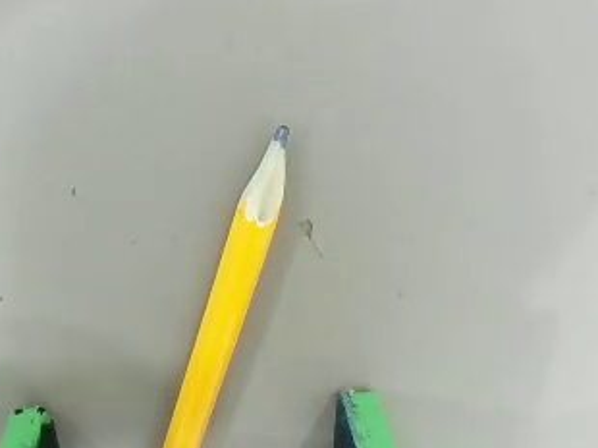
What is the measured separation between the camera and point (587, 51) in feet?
0.379

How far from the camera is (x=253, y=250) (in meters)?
0.122

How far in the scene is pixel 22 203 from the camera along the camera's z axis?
11.7cm

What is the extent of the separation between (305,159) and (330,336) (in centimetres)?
3.7

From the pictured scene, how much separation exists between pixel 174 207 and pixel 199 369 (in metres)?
0.034

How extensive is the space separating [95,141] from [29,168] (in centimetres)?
1.3

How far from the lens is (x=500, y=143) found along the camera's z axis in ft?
0.399

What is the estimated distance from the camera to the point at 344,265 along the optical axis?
12.9 centimetres

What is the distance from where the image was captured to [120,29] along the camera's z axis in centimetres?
10.7

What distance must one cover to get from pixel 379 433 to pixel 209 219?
5.0 centimetres

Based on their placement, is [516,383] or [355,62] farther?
[516,383]

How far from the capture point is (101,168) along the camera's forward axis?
11.6cm

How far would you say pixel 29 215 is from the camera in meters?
0.118

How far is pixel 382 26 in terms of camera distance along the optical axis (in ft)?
0.363

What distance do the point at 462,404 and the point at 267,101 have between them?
78 millimetres

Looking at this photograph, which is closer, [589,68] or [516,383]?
[589,68]

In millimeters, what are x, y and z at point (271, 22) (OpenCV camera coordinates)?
(-4, -32, 109)

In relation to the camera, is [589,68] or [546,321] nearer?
[589,68]

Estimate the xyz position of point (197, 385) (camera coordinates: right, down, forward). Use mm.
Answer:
(-20, 32, 135)

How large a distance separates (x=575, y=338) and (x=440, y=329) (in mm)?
32

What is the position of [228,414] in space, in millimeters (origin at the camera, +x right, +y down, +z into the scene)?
(-14, 39, 141)
